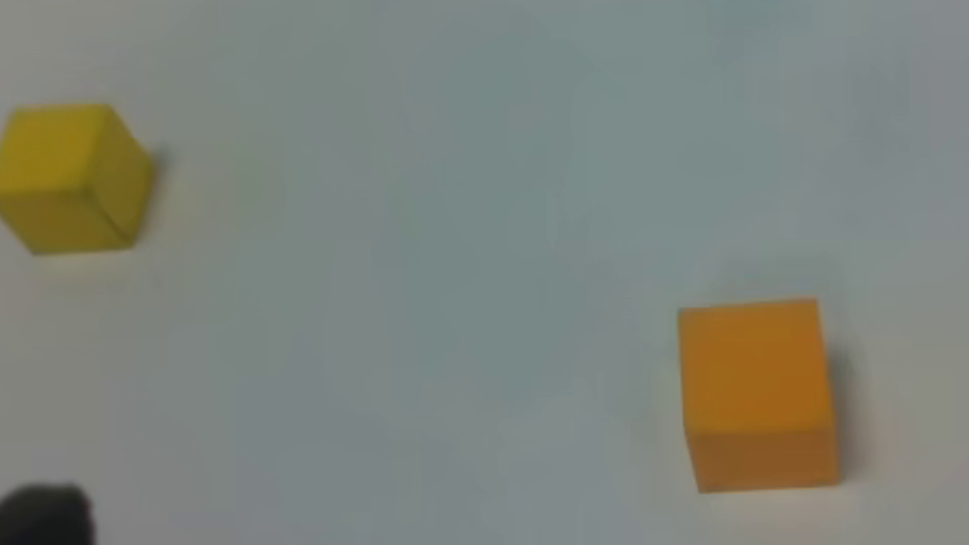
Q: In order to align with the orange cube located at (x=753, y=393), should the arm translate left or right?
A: Right.
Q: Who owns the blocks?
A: I can't tell from the photo who owns them.
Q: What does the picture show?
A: A yellow cube and an orange cube sit apart on a plain pale grey surface, with a blurry dark shape in the bottom-left corner.
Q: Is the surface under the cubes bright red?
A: No, it's pale grey.
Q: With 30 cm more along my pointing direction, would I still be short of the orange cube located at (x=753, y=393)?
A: No.
